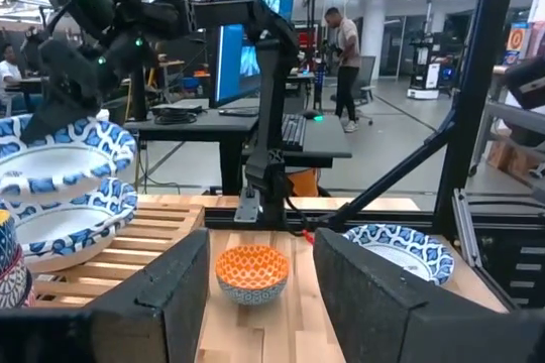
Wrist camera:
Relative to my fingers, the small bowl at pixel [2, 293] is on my left.
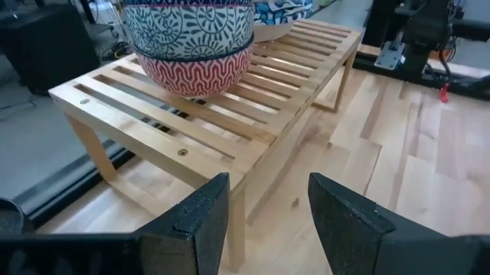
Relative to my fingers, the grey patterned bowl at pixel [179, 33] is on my left.
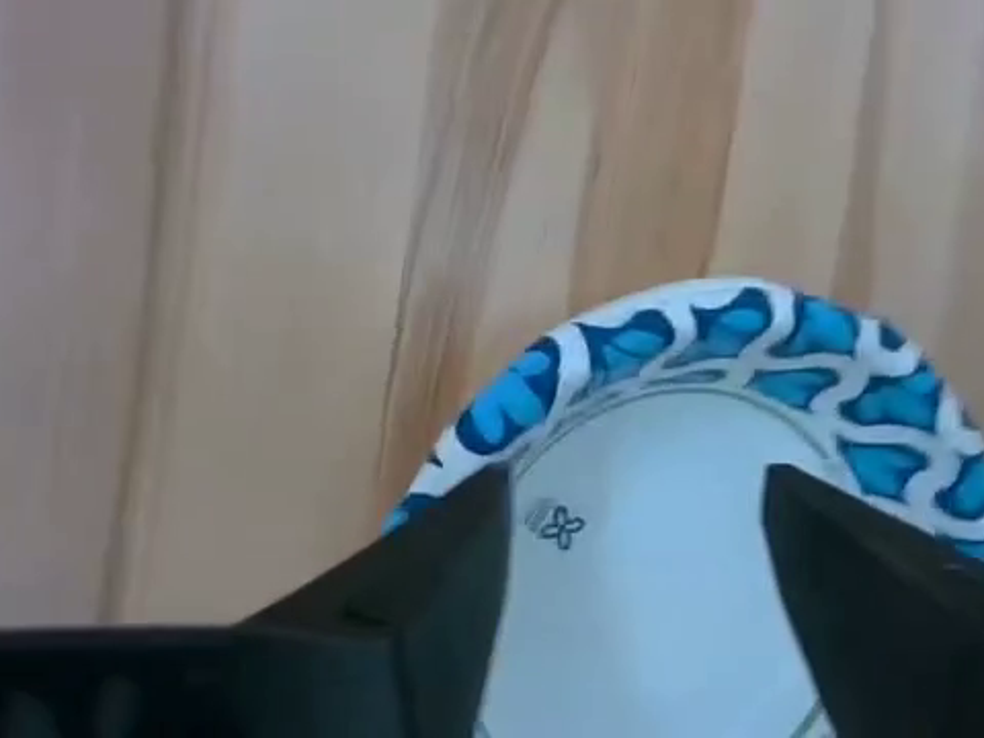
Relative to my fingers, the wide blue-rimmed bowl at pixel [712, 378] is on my right.
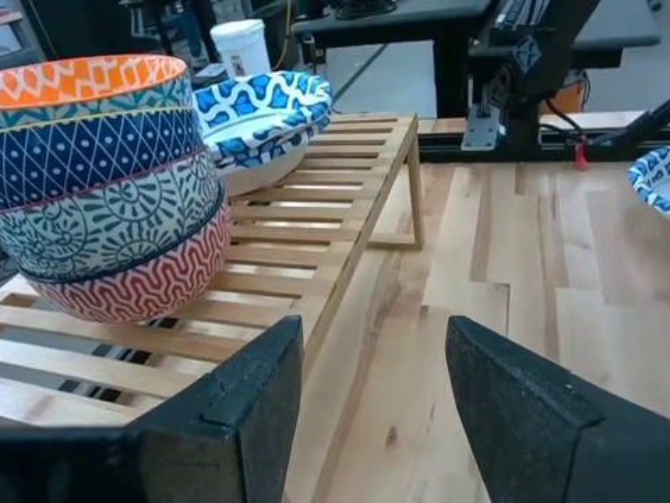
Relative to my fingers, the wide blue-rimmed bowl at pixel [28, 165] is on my left.
